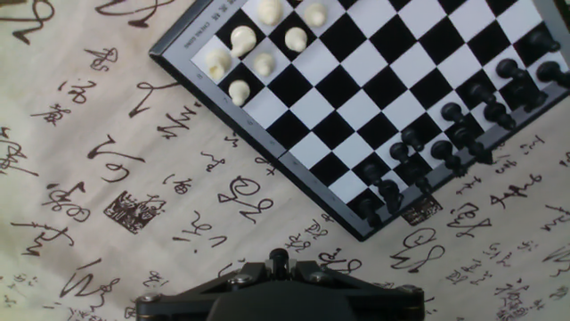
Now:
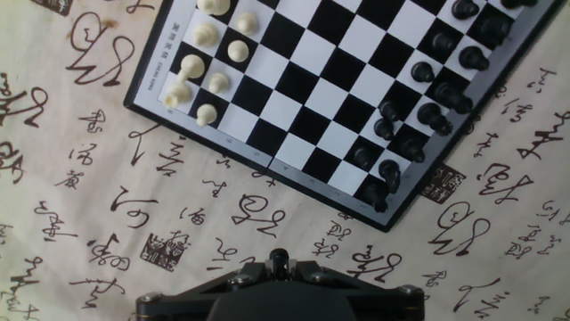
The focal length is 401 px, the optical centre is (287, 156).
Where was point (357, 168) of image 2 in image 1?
[360, 180]
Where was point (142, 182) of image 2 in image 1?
[135, 137]
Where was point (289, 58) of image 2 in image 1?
[340, 61]
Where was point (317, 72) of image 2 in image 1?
[360, 83]
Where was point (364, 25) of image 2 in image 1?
[420, 54]
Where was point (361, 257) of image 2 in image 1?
[326, 256]
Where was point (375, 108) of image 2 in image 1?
[398, 131]
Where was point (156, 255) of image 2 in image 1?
[122, 214]
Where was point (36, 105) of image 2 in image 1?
[35, 19]
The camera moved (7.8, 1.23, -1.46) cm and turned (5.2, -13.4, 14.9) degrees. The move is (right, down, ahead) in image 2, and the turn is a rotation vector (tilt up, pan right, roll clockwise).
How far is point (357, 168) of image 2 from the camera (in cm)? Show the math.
Same point in image 1: (360, 180)
Lens distortion: small
Without the rotation = (360, 180) rotated by (-5.2, 13.4, -14.9) degrees = (472, 186)
Shift in x = 472 - 357 = 115 px
Pixels from centre = 472 - 287 = 185 px
Depth = (focal length × move right - pixels from centre × move ahead) / shift = (401 × 7.8 - 185 × (-1.46)) / 115 = (3127.8 - (-270.1)) / 115 = 3397.9 / 115 = 29.5 cm
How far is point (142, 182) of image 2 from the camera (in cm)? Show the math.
Same point in image 1: (135, 137)
Lens distortion: small
Without the rotation = (135, 137) rotated by (-5.2, 13.4, -14.9) degrees = (239, 199)
Shift in x = 239 - 142 = 97 px
Pixels from centre = 239 - 287 = -48 px
Depth = (focal length × move right - pixels from centre × move ahead) / shift = (401 × 7.8 - (-48) × (-1.46)) / 97 = (3127.8 - 70.08) / 97 = 3057.72 / 97 = 31.5 cm
